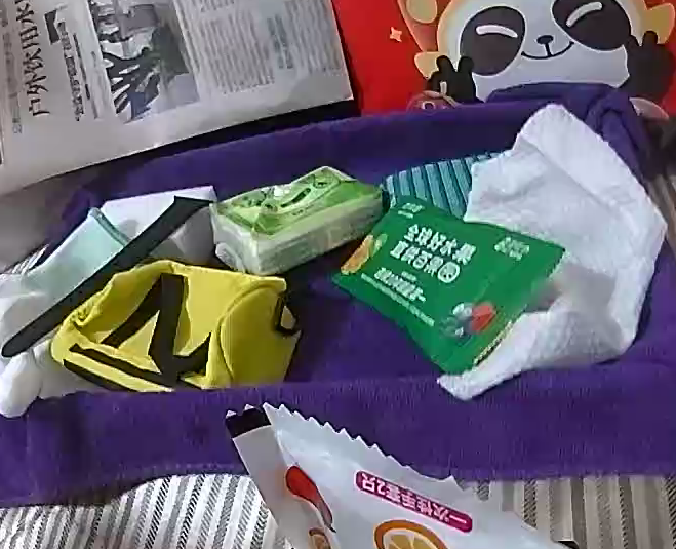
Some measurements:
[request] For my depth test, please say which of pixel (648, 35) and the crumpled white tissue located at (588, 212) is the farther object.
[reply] pixel (648, 35)
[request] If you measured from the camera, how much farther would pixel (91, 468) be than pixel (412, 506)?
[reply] about 15.2 centimeters
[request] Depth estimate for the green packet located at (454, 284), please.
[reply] about 22.0 centimeters
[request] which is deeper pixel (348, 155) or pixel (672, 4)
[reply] pixel (348, 155)
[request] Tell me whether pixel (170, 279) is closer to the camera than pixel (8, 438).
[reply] no
